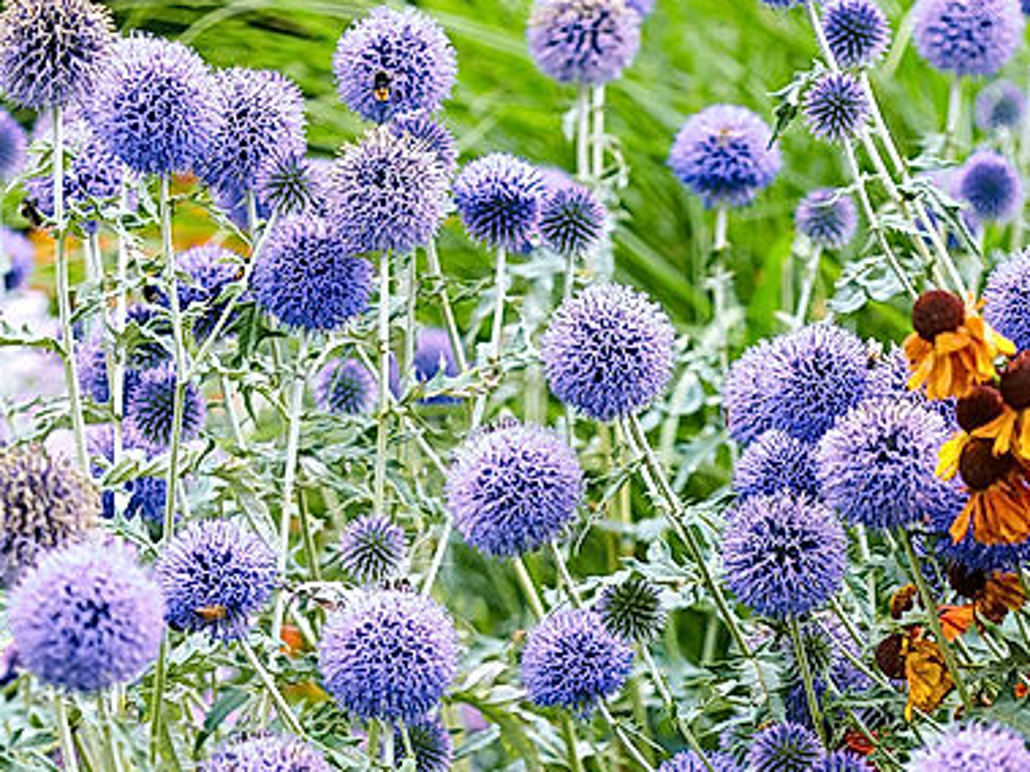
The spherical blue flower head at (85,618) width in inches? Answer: approx. 1.6 inches
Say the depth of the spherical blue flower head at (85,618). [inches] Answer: approx. 32.1 inches
